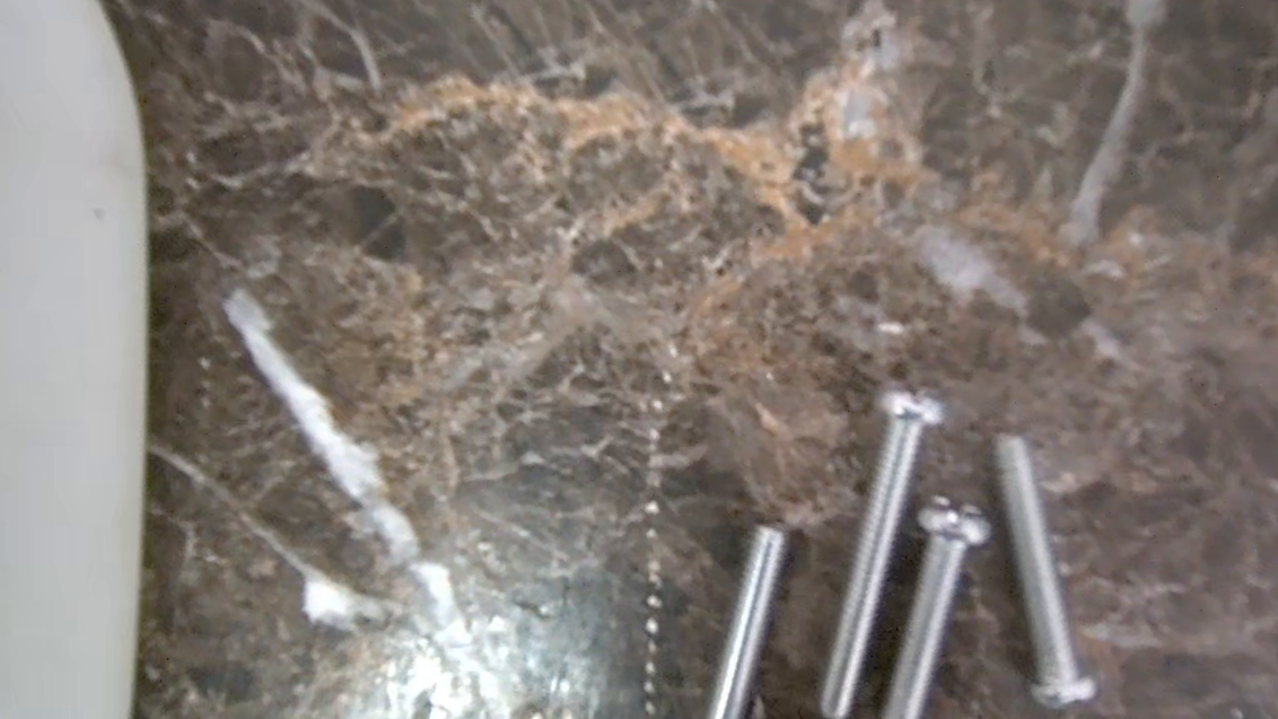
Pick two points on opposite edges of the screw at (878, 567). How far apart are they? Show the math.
Real span ≈ 4.2 cm
Edges: (847, 717), (915, 393)
Span in pixels = √((915 − 847)² + (717 − 393)²) = 331 px
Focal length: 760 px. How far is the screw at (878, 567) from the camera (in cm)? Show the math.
Distance = focal length × real span / span in pixels = 760 × 4.2 / 331 = 9.6 cm
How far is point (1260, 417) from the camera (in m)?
0.10
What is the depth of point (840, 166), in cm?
9.9
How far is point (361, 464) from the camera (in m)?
0.11
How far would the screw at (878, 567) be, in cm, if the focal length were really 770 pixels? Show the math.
Distance = focal length × real span / span in pixels = 770 × 4.2 / 331 = 9.8 cm
